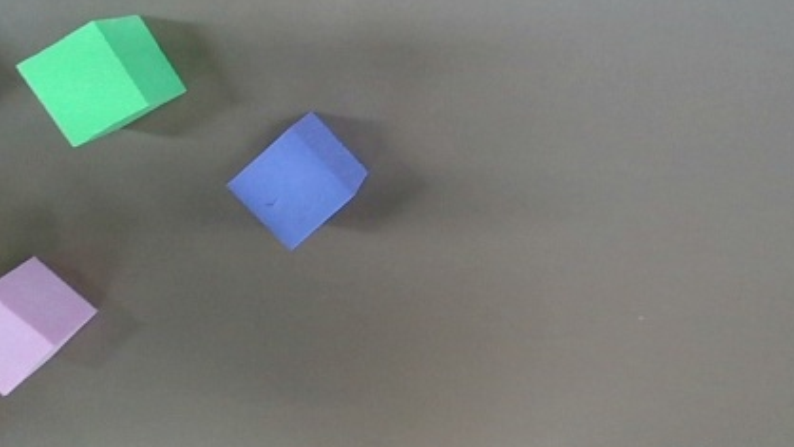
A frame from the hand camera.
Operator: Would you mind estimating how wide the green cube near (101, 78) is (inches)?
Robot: Something like 3.3 inches.
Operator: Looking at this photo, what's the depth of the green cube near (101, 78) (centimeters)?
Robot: That's 45.8 centimeters.
